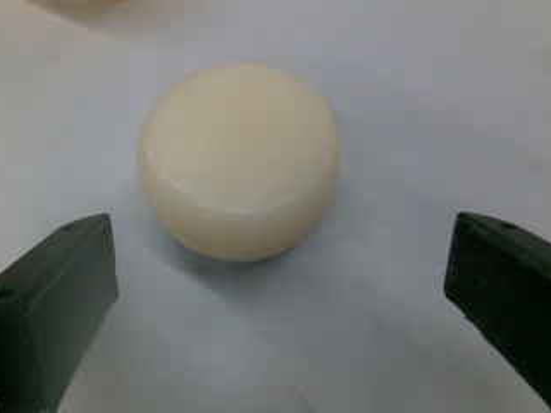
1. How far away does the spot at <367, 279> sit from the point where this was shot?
The spot at <367, 279> appears at a camera distance of 13.6 cm.
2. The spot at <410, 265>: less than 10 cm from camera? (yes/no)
no
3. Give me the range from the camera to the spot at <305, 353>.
The spot at <305, 353> appears at a camera distance of 12.6 cm.
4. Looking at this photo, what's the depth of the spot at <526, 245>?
The spot at <526, 245> has a depth from the camera of 7.8 cm.
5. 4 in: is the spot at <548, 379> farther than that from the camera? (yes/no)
no
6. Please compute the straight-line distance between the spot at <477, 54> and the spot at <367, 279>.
The segment joining the spot at <477, 54> and the spot at <367, 279> has a length of 12.2 cm.
